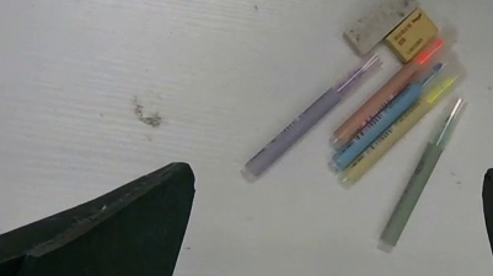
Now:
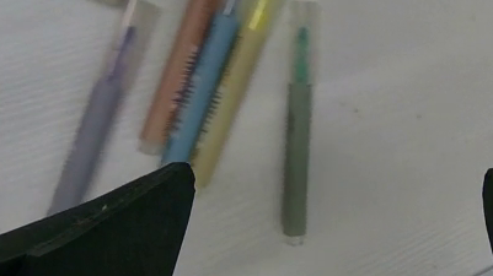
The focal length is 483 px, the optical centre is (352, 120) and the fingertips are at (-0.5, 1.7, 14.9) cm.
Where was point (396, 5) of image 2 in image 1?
out of view
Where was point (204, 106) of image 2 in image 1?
[380, 132]
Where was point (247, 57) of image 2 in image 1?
[416, 115]
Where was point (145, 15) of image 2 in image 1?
[373, 67]
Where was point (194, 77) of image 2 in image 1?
[383, 113]
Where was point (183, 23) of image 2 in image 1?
[390, 81]
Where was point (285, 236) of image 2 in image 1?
[381, 241]
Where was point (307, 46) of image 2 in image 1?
[449, 125]
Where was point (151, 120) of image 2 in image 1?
[346, 126]
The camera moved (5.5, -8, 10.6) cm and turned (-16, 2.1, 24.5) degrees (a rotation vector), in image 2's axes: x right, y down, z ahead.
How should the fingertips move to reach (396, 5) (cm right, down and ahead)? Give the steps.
Same point in image 1: out of view, so can't triangulate
Depth: about 23.8 cm
Right of the camera = (x - centre x) * depth / focal length = (396 - 352) * 23.8 / 483 = 2.2 cm
Down from the camera = (y - centre y) * depth / focal length = (5 - 120) * 23.8 / 483 = -5.7 cm
From the fingertips = (right, down, depth) - fingertips = (2.2, -5.7, 23.8) - (-0.5, 1.7, 14.9) = (2.7, -7.4, 8.9) cm
If I closed now, would that point be between the fingertips? no
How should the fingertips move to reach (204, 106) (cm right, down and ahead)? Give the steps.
Same point in image 1: (380, 132)
Lens distortion: small
Corrected for the turn = (380, 132) rotated by (16, -2.1, -24.5) degrees = (337, -11)
Shift in x = 337 - 204 = 133 px
Pixels from centre = 337 - 352 = -15 px
Depth = (focal length * move right - pixels from centre * move ahead) / shift = (483 * 5.5 - (-15) * 10.6) / 133 = (2656.5 - (-159)) / 133 = 2815.5 / 133 = 21.2 cm
Right of the camera = (x - centre x) * depth / focal length = (204 - 352) * 21.2 / 483 = -6.5 cm
Down from the camera = (y - centre y) * depth / focal length = (106 - 120) * 21.2 / 483 = -0.6 cm
From the fingertips = (right, down, depth) - fingertips = (-6.5, -0.6, 21.2) - (-0.5, 1.7, 14.9) = (-6.0, -2.3, 6.3) cm
If I closed now, would that point be between the fingertips? no
